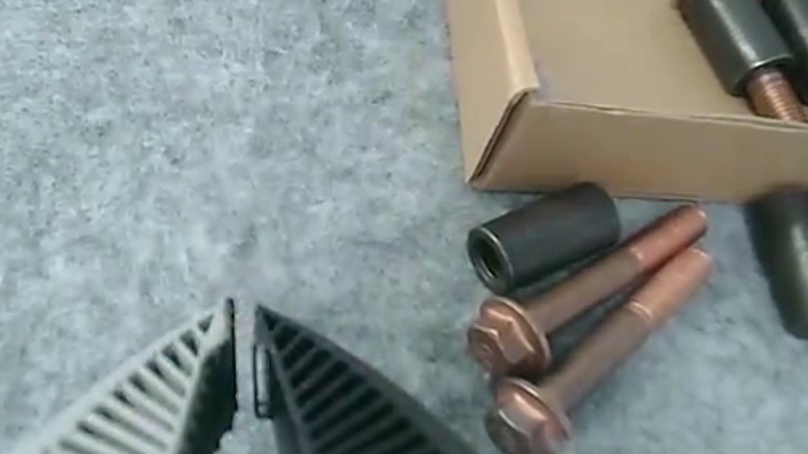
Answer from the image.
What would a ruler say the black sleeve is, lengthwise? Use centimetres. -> 3.9
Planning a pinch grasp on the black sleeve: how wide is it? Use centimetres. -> 1.8
